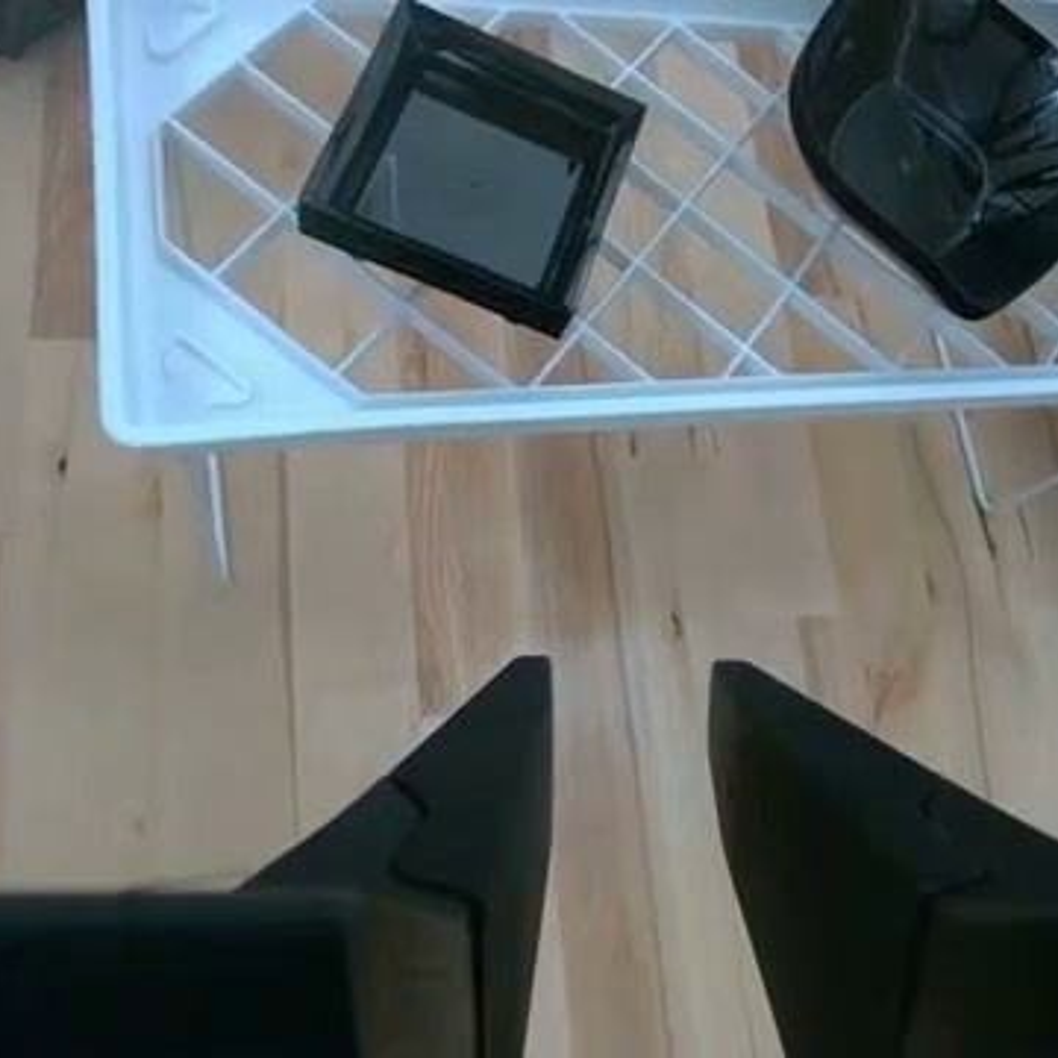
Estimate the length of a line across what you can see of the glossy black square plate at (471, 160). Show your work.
Physical size: about 6.3 cm
Edge pixels: (345, 111), (603, 224)
Size in the image = sqrt((603 - 345)^2 + (224 - 111)^2) = 282 px
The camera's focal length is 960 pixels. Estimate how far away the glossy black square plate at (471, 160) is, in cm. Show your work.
Depth = focal length * physical size / size in the image = 960 * 6.3 / 282 = 21.4 cm
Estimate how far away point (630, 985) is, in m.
0.335
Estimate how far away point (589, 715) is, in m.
0.358
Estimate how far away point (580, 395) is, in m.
0.211
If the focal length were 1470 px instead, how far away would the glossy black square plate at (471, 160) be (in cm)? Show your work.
Depth = focal length * physical size / size in the image = 1470 * 6.3 / 282 = 32.8 cm
